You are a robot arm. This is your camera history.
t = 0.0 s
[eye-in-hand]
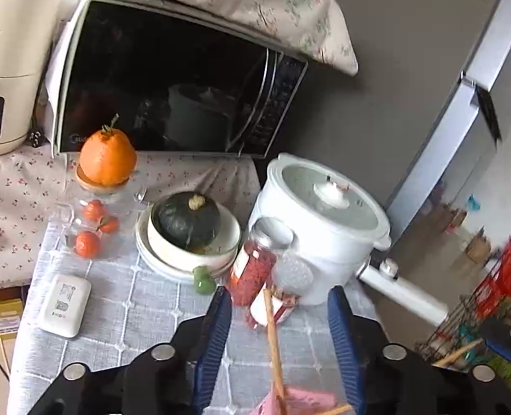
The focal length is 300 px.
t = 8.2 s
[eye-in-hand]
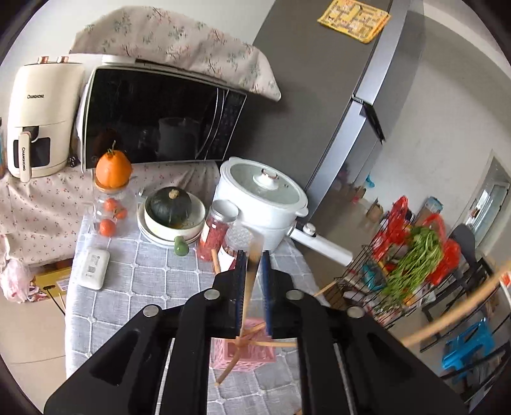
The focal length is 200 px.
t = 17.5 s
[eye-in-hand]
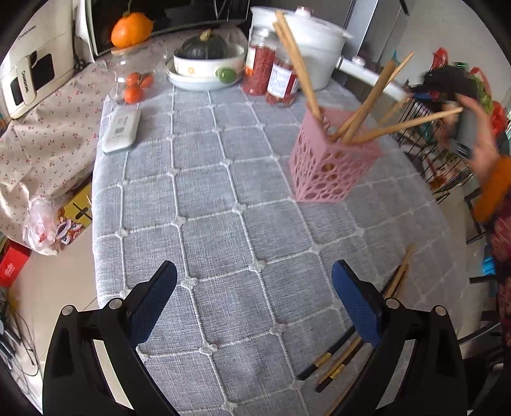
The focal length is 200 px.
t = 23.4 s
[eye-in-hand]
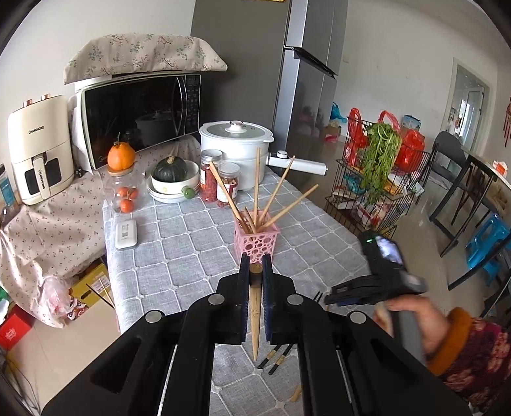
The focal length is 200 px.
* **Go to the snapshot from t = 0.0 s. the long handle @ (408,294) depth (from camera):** 48.9 centimetres.
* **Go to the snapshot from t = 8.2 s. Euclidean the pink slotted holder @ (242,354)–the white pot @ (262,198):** 30.1 centimetres.
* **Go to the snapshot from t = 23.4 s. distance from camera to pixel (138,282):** 34.0 centimetres.
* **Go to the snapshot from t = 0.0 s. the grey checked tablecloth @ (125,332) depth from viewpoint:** 35.1 centimetres.
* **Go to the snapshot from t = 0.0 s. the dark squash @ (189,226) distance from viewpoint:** 44.2 centimetres.
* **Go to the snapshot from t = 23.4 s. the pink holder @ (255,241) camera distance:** 37.4 centimetres.
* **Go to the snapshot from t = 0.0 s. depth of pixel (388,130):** 64.2 centimetres.
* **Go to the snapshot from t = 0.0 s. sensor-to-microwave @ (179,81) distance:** 46.4 centimetres.
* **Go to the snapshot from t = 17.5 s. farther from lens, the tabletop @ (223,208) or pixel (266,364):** The tabletop @ (223,208).
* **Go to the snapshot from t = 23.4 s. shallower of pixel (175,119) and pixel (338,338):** Pixel (338,338).
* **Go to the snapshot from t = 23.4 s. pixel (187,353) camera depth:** 4.8 centimetres.
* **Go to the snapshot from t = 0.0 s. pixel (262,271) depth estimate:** 42.1 centimetres.
